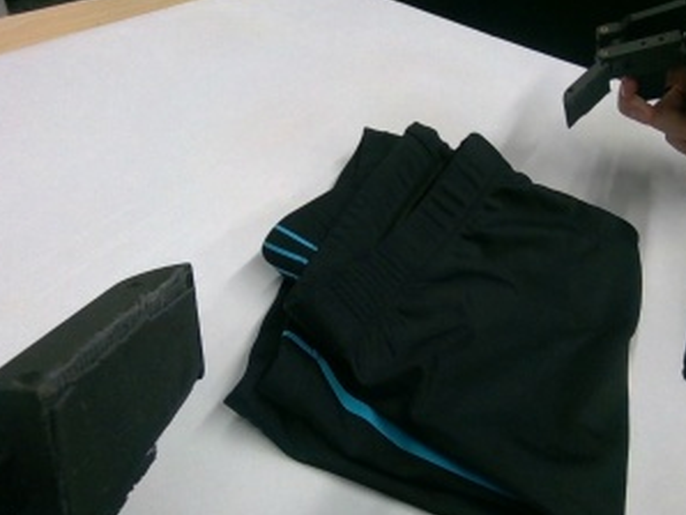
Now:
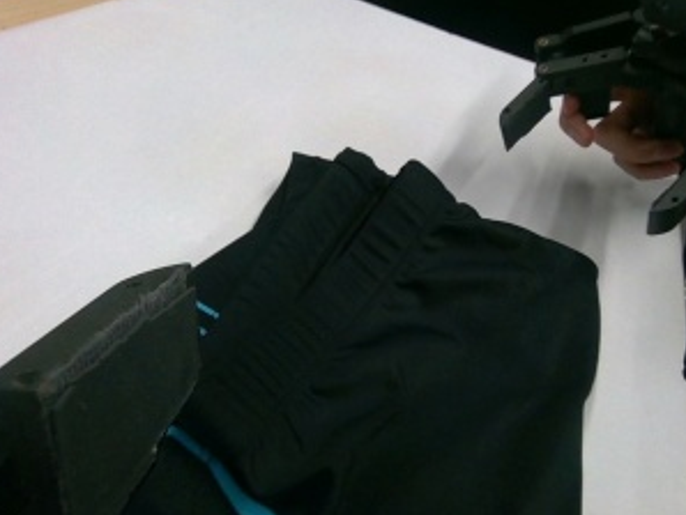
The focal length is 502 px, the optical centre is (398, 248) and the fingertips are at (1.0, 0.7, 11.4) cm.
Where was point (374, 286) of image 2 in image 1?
[442, 235]
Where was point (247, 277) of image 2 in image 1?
[337, 221]
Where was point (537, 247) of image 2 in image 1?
[584, 212]
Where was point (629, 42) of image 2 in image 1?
[685, 25]
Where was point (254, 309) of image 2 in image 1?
[345, 245]
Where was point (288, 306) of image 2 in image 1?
[372, 247]
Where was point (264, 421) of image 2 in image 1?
[362, 328]
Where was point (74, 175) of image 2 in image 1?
[171, 144]
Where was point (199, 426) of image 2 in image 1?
[308, 329]
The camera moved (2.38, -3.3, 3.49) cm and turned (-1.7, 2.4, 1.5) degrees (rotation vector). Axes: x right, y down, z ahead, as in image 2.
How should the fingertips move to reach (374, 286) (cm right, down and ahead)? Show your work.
Match in image 1: (442, 235)
Lens distortion: small
Corrected for the turn = (442, 235) rotated by (1.7, -2.4, -1.5) degrees = (420, 219)
Shift in y = 219 − 286 = -67 px
Pixels from centre = 219 − 248 = -29 px
Depth = (focal length × move down − pixels from centre × move ahead) ÷ shift = (502 × (-3.3) − (-29) × 3.49) ÷ (-67) = (-1656.6 − (-101.21)) ÷ (-67) = -1555.39 ÷ (-67) = 23.2 cm
Right of the camera = (x − centre x) × depth ÷ focal length = (374 − 398) × 23.2 ÷ 502 = -1.1 cm
Down from the camera = (y − centre y) × depth ÷ focal length = (286 − 248) × 23.2 ÷ 502 = 1.8 cm
Offset = (right, down, depth) − fingertips = (-1.1, 1.8, 23.2) − (1.0, 0.7, 11.4) = (-2.1, 1.1, 11.8) cm
If I closed now, would that point be between the fingertips? no
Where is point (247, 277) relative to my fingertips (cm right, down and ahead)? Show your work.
Match in image 1: (337, 221)
Lens distortion: small
Corrected for the turn = (337, 221) rotated by (1.7, -2.4, -1.5) degrees = (315, 208)
Shift in y = 208 − 277 = -69 px
Pixels from centre = 208 − 248 = -40 px
Depth = (focal length × move down − pixels from centre × move ahead) ÷ shift = (502 × (-3.3) − (-40) × 3.49) ÷ (-69) = (-1656.6 − (-139.6)) ÷ (-69) = -1517 ÷ (-69) = 22.0 cm
Right of the camera = (x − centre x) × depth ÷ focal length = (247 − 398) × 22.0 ÷ 502 = -6.6 cm
Down from the camera = (y − centre y) × depth ÷ focal length = (277 − 248) × 22.0 ÷ 502 = 1.3 cm
Offset = (right, down, depth) − fingertips = (-6.6, 1.3, 22.0) − (1.0, 0.7, 11.4) = (-7.6, 0.6, 10.6) cm
If I closed now, would that point be between the fingertips? no
